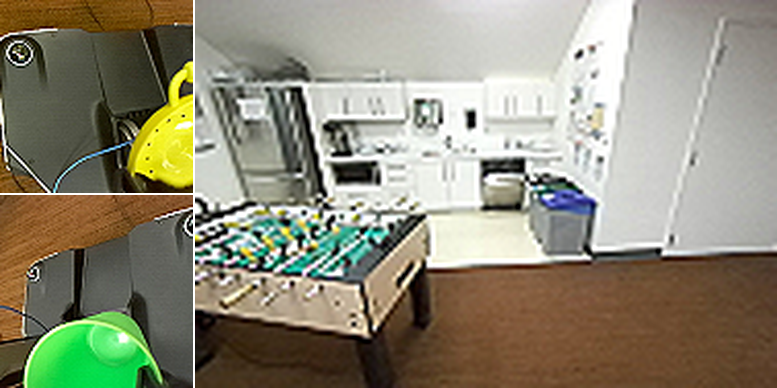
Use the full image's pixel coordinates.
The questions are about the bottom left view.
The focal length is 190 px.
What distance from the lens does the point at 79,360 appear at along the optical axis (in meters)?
0.166

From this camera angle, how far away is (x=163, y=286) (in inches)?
16.33

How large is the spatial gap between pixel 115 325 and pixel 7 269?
1.222m

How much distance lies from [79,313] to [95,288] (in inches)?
3.56

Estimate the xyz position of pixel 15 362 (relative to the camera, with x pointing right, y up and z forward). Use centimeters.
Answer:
(-12.1, -10.8, 30.5)

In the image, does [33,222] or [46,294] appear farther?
[33,222]

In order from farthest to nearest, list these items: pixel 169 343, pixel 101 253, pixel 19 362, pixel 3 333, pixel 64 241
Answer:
pixel 3 333, pixel 64 241, pixel 101 253, pixel 169 343, pixel 19 362

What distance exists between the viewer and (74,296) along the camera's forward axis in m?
0.584

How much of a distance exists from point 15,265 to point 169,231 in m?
0.971

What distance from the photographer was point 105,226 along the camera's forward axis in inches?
32.51

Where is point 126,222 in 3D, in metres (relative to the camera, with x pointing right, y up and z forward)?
(0.125, 0.288, 0.764)

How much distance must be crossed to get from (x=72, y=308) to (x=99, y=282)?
0.372ft

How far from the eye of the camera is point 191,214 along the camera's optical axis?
1.299 ft

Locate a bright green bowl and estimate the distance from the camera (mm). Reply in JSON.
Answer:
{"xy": [89, 354], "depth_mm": 177}

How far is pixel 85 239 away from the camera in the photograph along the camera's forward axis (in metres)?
0.888

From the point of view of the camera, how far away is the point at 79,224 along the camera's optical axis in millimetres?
905

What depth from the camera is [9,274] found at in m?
1.195

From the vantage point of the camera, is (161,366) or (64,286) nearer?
(161,366)
